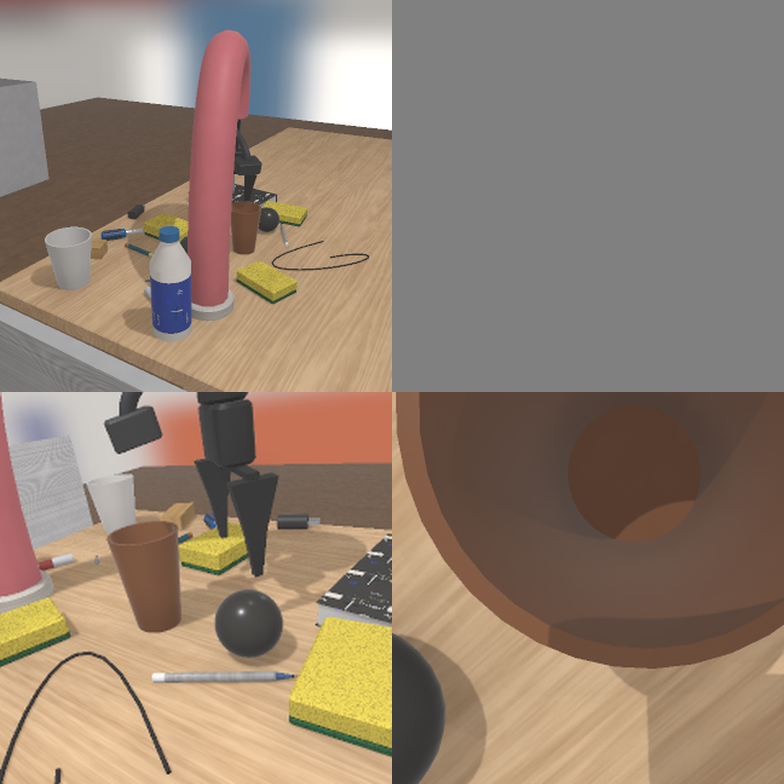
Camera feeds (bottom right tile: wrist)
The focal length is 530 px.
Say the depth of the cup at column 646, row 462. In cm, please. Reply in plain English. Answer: From the viewpoint of this photo, the cup at column 646, row 462 is 16.2 cm away.
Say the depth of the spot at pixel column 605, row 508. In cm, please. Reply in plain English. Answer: From the viewpoint of this photo, the spot at pixel column 605, row 508 is 16.4 cm away.
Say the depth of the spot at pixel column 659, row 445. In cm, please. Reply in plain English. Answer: From the viewpoint of this photo, the spot at pixel column 659, row 445 is 16.1 cm away.
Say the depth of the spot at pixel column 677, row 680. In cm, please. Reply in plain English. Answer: From the viewpoint of this photo, the spot at pixel column 677, row 680 is 17.5 cm away.
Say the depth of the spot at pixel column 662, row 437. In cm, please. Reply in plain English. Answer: From the viewpoint of this photo, the spot at pixel column 662, row 437 is 16.0 cm away.
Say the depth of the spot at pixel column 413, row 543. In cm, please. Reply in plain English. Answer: From the viewpoint of this photo, the spot at pixel column 413, row 543 is 17.4 cm away.
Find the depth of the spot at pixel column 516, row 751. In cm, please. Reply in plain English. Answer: Looking through the camera, the spot at pixel column 516, row 751 is about 18.2 cm away.
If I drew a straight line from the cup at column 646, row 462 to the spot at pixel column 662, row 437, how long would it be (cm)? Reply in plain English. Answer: The 3D distance between the cup at column 646, row 462 and the spot at pixel column 662, row 437 comes to 0.9 cm.
